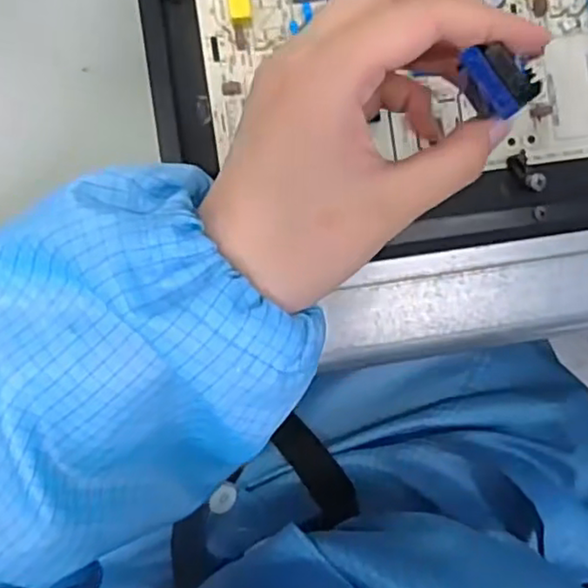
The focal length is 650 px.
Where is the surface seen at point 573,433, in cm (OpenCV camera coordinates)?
(20.0, 9.9, 46.1)

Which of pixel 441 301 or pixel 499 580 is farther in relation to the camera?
pixel 441 301

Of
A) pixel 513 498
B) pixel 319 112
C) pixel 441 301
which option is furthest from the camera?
pixel 513 498

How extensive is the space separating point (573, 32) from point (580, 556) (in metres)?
0.329

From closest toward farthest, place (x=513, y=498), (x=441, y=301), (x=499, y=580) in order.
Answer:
1. (x=499, y=580)
2. (x=441, y=301)
3. (x=513, y=498)

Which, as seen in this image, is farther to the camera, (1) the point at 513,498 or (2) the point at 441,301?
(1) the point at 513,498

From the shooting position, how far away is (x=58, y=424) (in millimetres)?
224

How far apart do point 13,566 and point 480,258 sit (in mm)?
220

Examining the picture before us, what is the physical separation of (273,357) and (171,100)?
6.02 inches

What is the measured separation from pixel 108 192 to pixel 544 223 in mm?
200

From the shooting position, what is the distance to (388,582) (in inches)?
10.09

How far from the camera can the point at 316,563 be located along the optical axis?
0.297 metres

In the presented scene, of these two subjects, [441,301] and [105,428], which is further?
[441,301]

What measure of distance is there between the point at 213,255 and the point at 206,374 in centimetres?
3.5

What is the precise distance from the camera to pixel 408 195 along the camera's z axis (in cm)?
20.2

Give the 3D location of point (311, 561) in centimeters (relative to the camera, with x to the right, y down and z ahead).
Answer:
(0.9, 11.7, 29.9)

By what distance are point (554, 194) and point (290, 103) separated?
6.79 inches

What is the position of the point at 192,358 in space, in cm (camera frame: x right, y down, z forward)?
(-2.8, 1.8, 19.2)

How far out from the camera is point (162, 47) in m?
0.296

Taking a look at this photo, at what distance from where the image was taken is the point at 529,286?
0.300 meters

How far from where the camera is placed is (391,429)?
0.452 m

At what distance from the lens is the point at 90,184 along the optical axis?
0.211 meters

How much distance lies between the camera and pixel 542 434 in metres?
0.455
